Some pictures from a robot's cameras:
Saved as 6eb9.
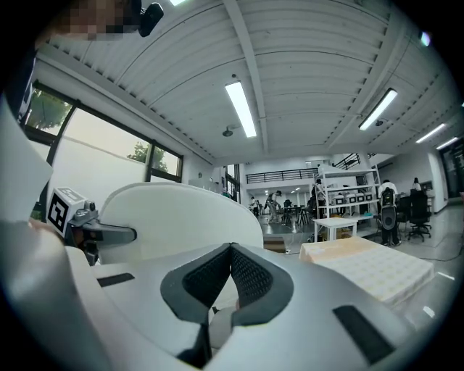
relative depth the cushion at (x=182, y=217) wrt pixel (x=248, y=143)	-2.7 m
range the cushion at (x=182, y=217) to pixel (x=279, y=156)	3.5 m
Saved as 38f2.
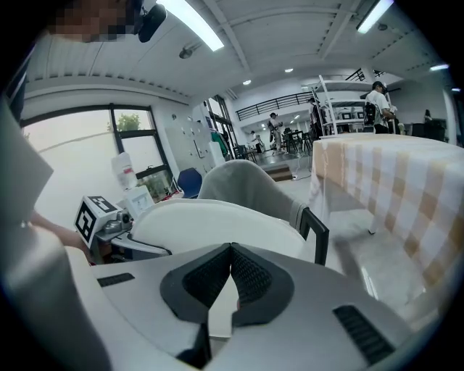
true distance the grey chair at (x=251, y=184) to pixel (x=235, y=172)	0.1 m
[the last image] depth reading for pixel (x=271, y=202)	0.4 m
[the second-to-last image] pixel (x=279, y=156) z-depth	3.1 m
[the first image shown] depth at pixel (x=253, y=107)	1.6 m
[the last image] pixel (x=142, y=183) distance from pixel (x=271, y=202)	2.3 m
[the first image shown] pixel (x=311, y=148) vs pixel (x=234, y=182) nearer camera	pixel (x=311, y=148)
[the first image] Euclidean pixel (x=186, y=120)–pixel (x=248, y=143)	1.7 m
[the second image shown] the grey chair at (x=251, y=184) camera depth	0.5 m
